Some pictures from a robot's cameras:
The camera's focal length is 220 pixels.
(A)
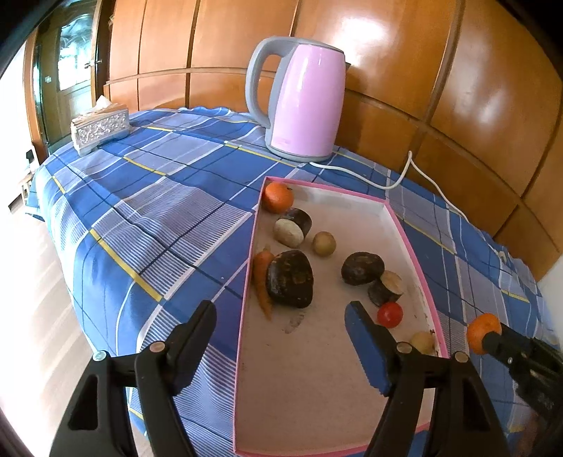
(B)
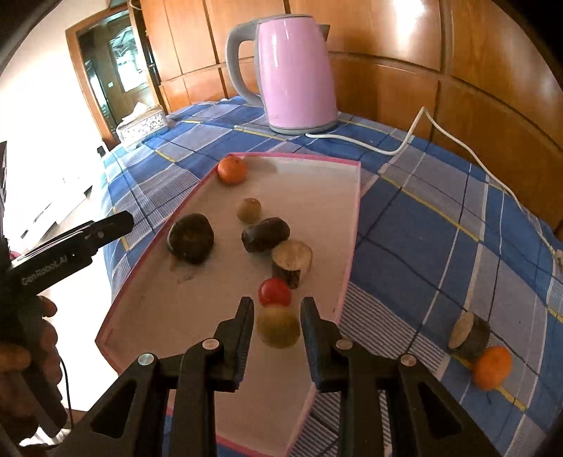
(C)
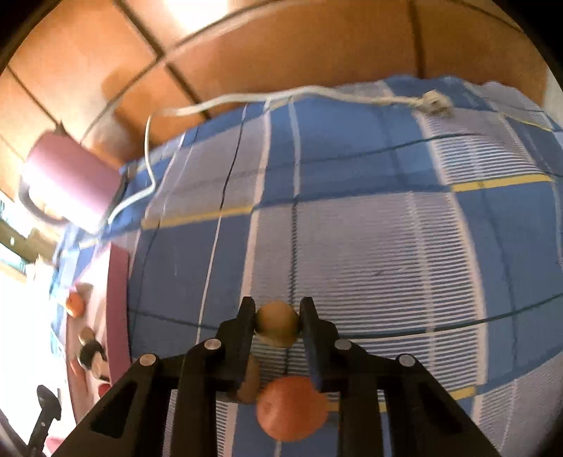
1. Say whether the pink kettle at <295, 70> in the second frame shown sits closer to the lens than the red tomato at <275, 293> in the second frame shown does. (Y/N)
N
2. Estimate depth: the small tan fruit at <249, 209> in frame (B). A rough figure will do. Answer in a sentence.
It's roughly 9 inches from the lens.
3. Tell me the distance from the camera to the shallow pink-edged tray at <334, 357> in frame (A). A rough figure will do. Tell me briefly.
Somewhere near 6 inches.
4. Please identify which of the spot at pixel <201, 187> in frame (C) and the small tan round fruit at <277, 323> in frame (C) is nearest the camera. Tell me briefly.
The small tan round fruit at <277, 323> in frame (C).
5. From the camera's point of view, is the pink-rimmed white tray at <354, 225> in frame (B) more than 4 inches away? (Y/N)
Y
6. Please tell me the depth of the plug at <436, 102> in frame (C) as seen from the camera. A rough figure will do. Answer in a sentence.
The camera is 6 inches from the plug at <436, 102> in frame (C).
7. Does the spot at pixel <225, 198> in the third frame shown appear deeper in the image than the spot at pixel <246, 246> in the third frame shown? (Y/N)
Y
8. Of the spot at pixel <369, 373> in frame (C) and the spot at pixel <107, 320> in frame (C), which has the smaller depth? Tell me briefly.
Going with the spot at pixel <369, 373> in frame (C).
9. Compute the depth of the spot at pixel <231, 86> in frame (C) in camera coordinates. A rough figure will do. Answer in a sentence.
It's 11 inches away.
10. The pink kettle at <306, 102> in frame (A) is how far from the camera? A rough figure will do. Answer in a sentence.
It's 13 inches away.
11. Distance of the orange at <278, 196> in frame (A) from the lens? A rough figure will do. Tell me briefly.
Roughly 10 inches from the viewpoint.
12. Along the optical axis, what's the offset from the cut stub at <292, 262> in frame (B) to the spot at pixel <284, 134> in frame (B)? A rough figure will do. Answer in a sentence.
My estimate is 8 inches.
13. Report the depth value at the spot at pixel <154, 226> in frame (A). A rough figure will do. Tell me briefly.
Maybe 9 inches.
